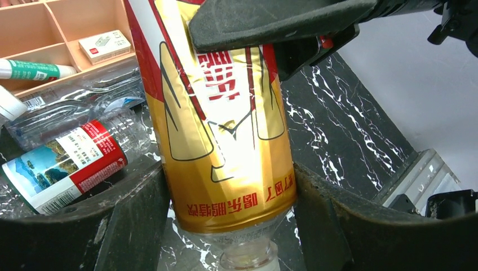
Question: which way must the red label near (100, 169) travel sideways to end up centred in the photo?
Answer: Right.

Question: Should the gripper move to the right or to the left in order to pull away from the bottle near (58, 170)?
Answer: Right.

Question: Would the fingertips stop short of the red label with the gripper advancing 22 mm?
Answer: Yep.

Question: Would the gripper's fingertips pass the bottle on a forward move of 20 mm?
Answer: Nope.

